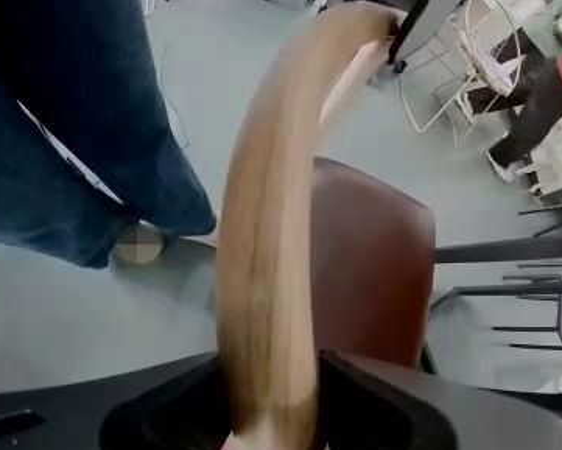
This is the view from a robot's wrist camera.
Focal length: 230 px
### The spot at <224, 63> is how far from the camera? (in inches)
It's 36.9 inches away.

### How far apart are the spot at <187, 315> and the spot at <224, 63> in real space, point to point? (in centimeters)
Straight line: 105.3 centimeters.

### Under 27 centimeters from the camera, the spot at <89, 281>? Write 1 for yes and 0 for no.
0

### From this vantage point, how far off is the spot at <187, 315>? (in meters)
Maybe 0.686 meters.

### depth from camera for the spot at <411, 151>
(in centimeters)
I'd say 112.2 centimeters.

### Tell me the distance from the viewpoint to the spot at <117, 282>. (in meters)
Depth: 0.645 meters.

